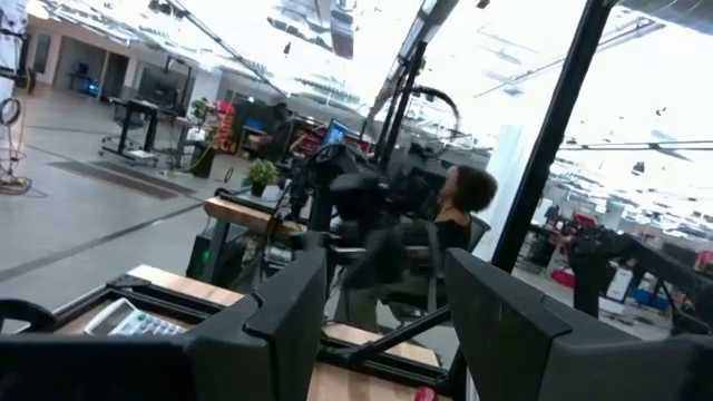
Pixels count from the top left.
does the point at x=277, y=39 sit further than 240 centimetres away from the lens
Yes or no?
yes

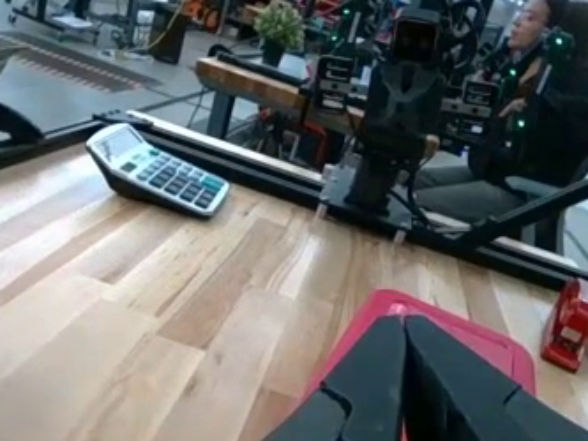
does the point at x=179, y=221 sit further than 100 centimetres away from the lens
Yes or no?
no

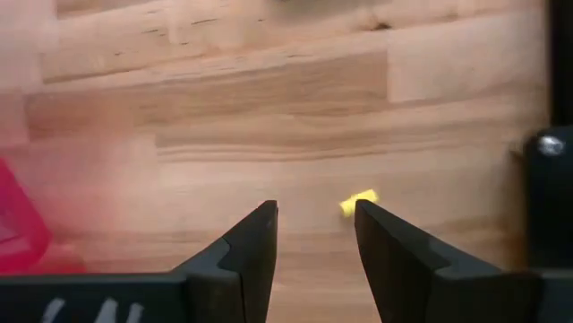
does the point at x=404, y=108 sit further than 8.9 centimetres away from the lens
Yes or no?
yes

